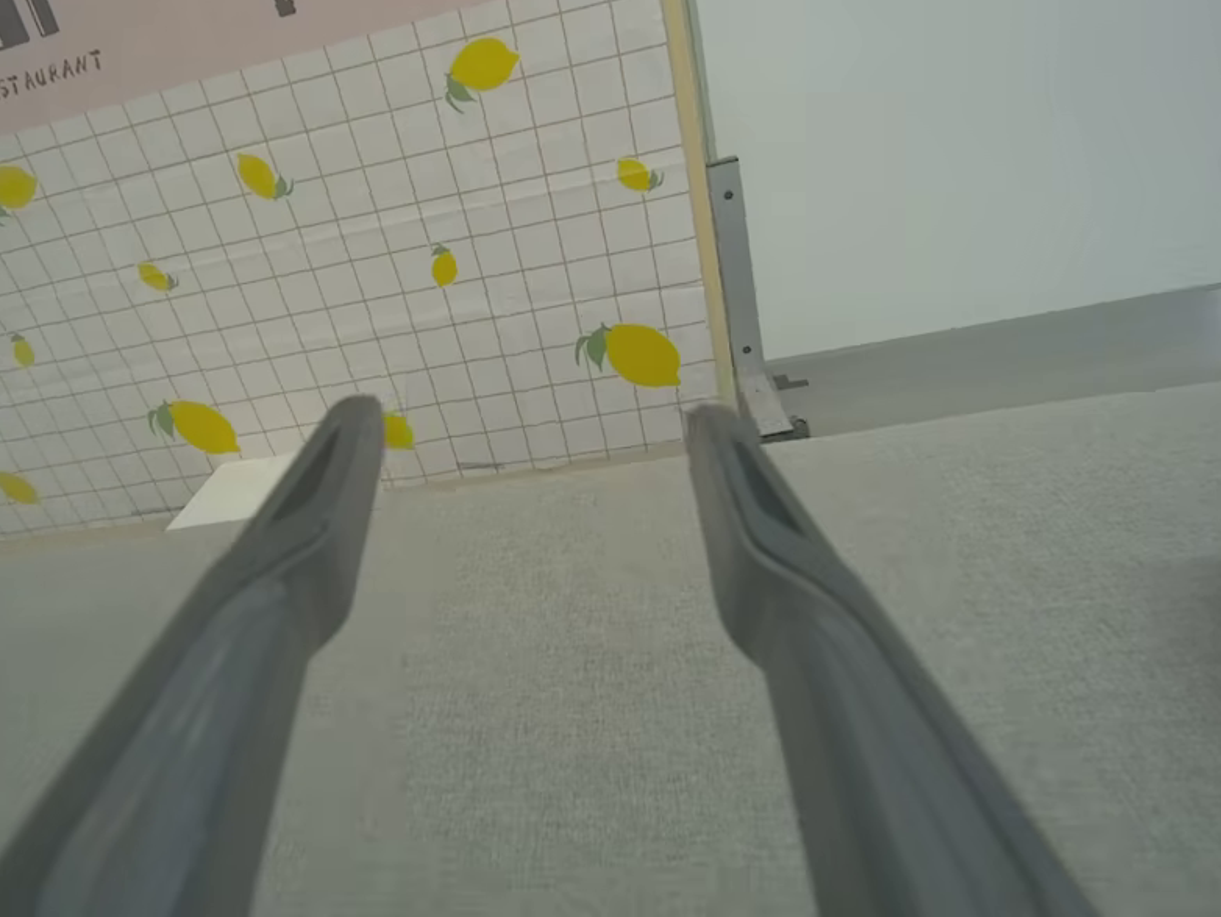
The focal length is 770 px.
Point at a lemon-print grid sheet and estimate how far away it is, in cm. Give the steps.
Position in the image: (106, 297)
Endpoints: (186, 85), (279, 452)
Span in pixels = √((279 − 186)² + (452 − 85)²) = 379 px
Real span ≈ 44.8 cm
Distance = focal length × real span ÷ span in pixels = 770 × 44.8 ÷ 379 = 91.0 cm
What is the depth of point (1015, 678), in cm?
23.4
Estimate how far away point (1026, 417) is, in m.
0.376
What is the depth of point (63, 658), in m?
0.361
